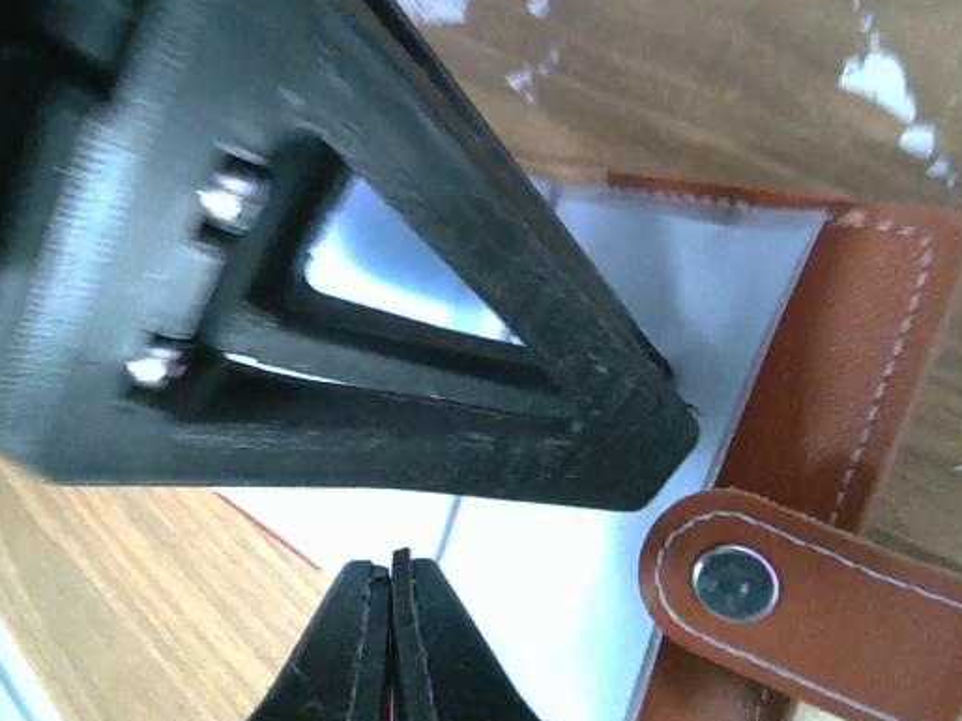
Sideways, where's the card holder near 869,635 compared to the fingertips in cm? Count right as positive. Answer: 6.0
